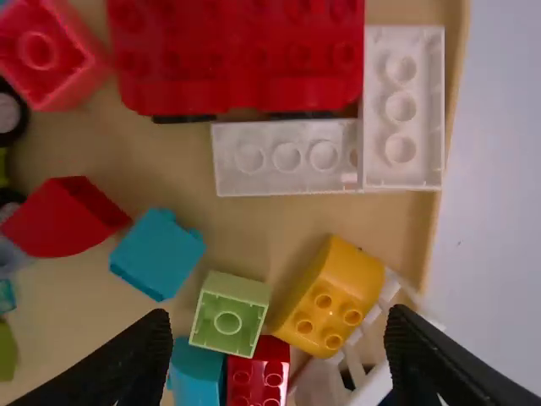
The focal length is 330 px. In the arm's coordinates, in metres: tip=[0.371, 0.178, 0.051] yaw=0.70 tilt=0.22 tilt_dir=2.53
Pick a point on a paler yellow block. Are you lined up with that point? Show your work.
Paler yellow block: pixel (330, 302)
Going straight down, the gripper lands at: (287, 238)
Gap right in the image ≈ 0.020 m
Gap up in the image ≈ -0.024 m
Image right, in the arm's axes = (cos(yaw), sin(yaw)) = (cos(0.70), sin(0.70)) = (0.765, 0.644)
Image up, in the arm's axes = (-sin(yaw), cos(yaw)) = (-0.644, 0.765)
Move = gap right · image right + gap up · image up = 0.020 · (0.765, 0.644) + (-0.024) · (-0.644, 0.765) = (0.031, -0.005) m
Target = tip + move = (0.371, 0.178) + (0.031, -0.005) = (0.402, 0.173) m
Length of the move = √(0.031² + (-0.005)²) = 0.031 m
Lined up (within 0.02 m)? 0.031 ≥ 0.02, so no
